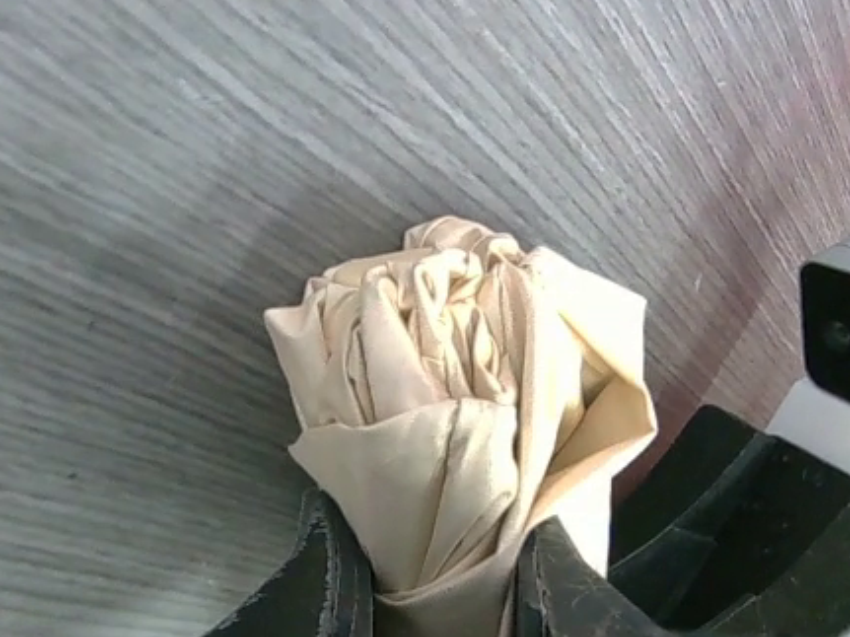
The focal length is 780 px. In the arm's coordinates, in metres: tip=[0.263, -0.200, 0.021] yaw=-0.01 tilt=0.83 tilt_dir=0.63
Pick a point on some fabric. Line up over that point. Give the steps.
Fabric: pixel (464, 365)
Going straight down, the gripper lands at: (381, 480)
Offset right in the picture ~ -0.007 m (measured parallel to the ground, though from here the point appears right of the landing spot)
Offset up in the picture ~ 0.036 m
Picture right, in the arm's axes = (cos(yaw), sin(yaw)) = (cos(-0.01), sin(-0.01)) = (1.000, -0.010)
Picture up, in the arm's axes = (-sin(yaw), cos(yaw)) = (0.010, 1.000)
Move = offset right * picture right + offset up * picture up = -0.007 * (1.000, -0.010) + 0.036 * (0.010, 1.000) = (-0.007, 0.036) m
New position = tip + move = (0.263, -0.200) + (-0.007, 0.036) = (0.256, -0.164) m
Distance to move = sqrt((-0.007)**2 + 0.036**2) = 0.037 m
Lined up already (within 0.02 m)? 0.037 >= 0.02, so no
